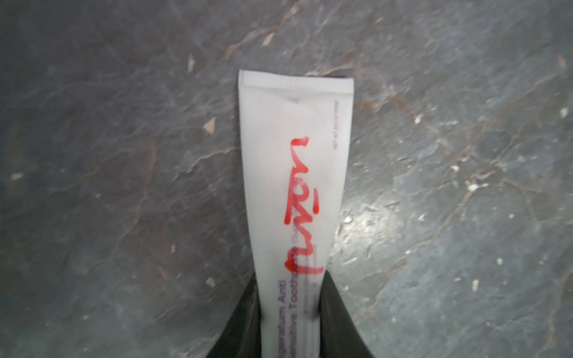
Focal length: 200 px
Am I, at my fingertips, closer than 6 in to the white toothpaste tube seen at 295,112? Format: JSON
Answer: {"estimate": true}
